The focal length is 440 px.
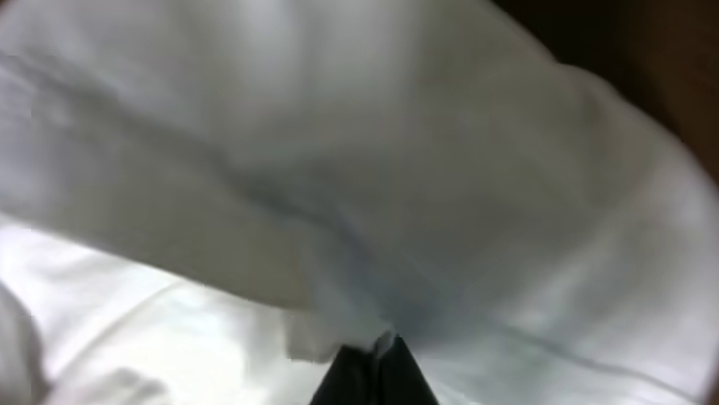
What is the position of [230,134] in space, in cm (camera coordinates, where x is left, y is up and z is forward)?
(3.8, 2.0, 13.2)

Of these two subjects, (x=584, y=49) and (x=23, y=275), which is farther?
(x=23, y=275)

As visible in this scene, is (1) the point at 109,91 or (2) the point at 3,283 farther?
(2) the point at 3,283

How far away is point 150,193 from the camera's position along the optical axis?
0.138 meters

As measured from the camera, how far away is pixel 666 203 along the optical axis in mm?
136

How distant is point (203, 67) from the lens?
126 mm

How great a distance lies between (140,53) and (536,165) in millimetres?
120

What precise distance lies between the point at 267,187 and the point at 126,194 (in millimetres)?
45

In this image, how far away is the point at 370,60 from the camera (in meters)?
0.121

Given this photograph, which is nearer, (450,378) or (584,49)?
(584,49)

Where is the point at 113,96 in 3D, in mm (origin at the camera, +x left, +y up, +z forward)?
(71, 31, 130)

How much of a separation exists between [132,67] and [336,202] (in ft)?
0.229

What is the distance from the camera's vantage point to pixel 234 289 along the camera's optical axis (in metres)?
0.143

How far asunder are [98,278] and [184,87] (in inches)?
2.86

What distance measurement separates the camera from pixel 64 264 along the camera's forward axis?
148 mm

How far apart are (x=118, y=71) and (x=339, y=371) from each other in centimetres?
10.6

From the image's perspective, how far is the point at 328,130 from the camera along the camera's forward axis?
0.129 meters

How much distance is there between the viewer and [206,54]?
0.124 meters

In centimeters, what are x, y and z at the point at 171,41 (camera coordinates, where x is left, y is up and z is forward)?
(5.2, 4.5, 12.4)

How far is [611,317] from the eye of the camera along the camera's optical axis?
5.72 inches
